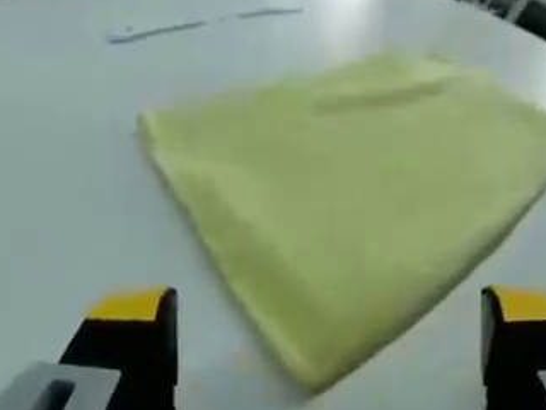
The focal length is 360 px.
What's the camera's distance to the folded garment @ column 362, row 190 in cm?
23.0
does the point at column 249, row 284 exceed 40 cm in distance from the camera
no
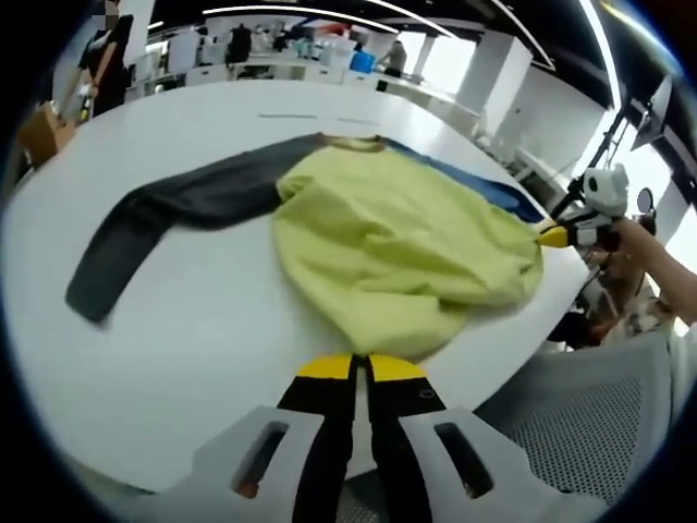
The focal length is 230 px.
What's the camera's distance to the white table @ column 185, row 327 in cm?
12.8
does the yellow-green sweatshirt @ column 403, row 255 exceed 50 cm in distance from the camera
no
